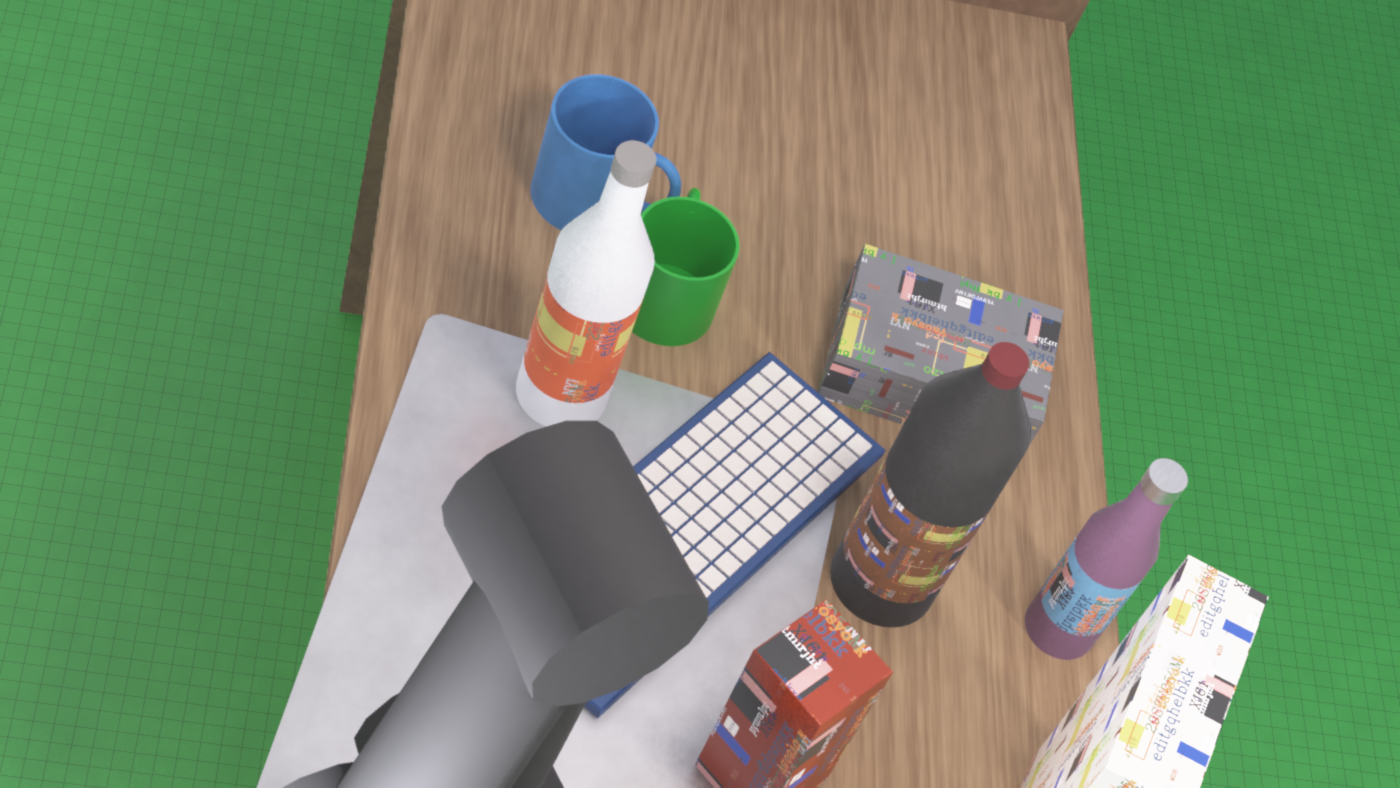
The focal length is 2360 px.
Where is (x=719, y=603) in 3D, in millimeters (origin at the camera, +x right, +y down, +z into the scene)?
(15, 163, 1841)

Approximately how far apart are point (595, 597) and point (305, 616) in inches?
52.57

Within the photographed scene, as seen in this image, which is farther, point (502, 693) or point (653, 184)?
point (653, 184)

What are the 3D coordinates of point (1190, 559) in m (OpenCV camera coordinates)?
(0.331, 0.112, 1.592)

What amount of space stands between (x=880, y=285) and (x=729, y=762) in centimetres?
46.8

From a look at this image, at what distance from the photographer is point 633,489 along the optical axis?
4.213 ft

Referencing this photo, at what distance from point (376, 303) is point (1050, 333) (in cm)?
56.8

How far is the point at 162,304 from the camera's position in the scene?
8.838 feet

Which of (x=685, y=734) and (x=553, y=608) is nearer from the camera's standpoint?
(x=553, y=608)

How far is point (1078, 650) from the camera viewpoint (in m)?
1.890

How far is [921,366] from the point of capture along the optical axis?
1.954m

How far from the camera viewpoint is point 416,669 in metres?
1.311

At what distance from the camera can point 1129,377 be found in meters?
2.959

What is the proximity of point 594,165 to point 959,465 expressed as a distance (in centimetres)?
45.1

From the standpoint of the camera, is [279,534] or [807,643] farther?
[279,534]

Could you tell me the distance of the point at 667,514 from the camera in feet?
6.134

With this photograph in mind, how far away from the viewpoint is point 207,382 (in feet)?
8.688

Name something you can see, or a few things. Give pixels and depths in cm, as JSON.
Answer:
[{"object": "bottle", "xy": [934, 489], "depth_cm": 172.3}]
